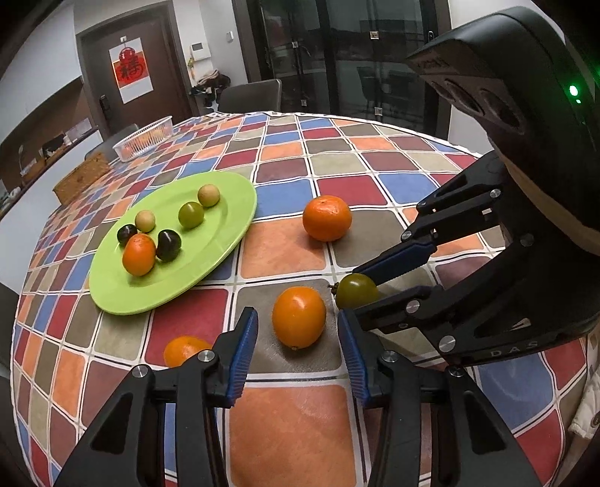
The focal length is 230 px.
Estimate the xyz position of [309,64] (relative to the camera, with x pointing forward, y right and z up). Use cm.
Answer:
(121.5, 8.5, 133.6)

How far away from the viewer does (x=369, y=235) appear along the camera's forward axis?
0.633 feet

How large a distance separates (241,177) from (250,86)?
64.3 cm

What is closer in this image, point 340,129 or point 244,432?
point 244,432

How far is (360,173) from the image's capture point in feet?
0.890

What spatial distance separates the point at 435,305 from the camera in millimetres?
83

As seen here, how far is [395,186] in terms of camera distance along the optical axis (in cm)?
24.2

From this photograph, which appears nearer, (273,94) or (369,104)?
(273,94)

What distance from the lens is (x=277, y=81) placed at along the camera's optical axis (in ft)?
1.852

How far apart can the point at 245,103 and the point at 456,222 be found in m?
0.821

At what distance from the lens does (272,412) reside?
0.355 feet

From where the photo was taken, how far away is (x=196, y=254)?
0.197 m

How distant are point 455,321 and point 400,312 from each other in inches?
1.19

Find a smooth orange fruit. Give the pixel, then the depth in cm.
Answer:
(299, 317), 12.2 cm

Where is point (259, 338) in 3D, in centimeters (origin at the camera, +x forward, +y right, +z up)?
(14.2, -2.5, -5.5)

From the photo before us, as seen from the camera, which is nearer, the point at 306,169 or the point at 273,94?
the point at 306,169

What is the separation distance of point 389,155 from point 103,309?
0.399m

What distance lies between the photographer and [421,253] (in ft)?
0.390
